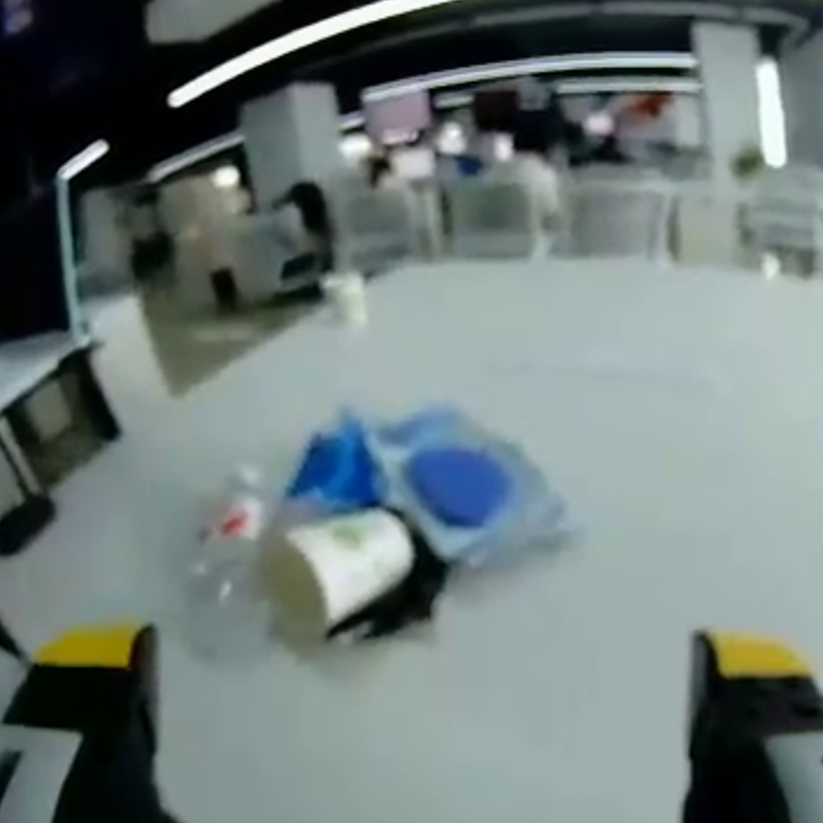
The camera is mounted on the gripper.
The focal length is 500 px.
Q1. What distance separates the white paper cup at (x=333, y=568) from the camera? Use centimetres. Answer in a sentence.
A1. The range from the camera to the white paper cup at (x=333, y=568) is 27.5 centimetres.

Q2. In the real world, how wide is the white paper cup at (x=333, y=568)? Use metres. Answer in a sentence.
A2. Side to side, the width of the white paper cup at (x=333, y=568) is about 0.058 metres.

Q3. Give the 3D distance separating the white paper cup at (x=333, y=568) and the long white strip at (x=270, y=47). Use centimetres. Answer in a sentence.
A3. The Euclidean distance from the white paper cup at (x=333, y=568) to the long white strip at (x=270, y=47) measures 485.4 centimetres.

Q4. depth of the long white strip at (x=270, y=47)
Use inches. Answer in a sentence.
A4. The range from the camera to the long white strip at (x=270, y=47) is 135.8 inches.

